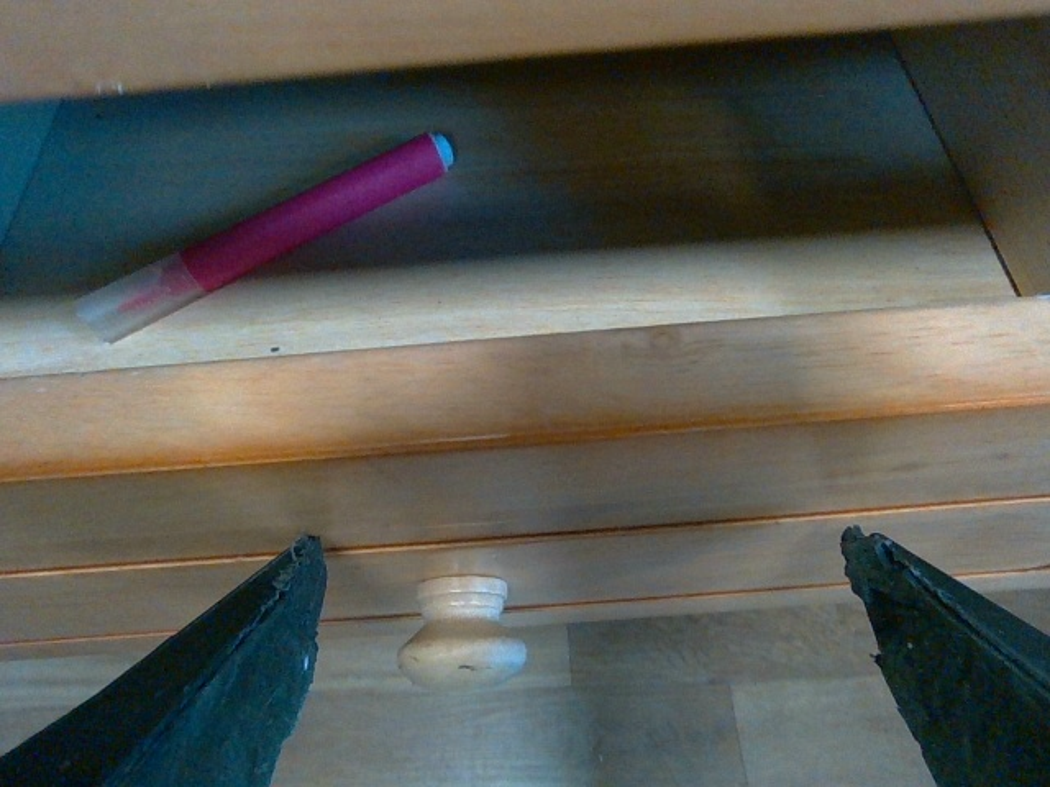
Input: Now find how far the pink marker located at (271, 235) is from the round pale knob located at (463, 630). Give it in millimeters.
Output: 145 millimeters
Input: The length of the pink marker is what (millimeters)?
Output: 125 millimeters
Input: How wide should I open the fingers to get around the pink marker (millimeters)?
Output: 15 millimeters
Input: Which is closer: the round pale knob, the pink marker?
Output: the round pale knob
Input: Guess how far the drawer is from the lens. Give it in millimeters.
Output: 75 millimeters
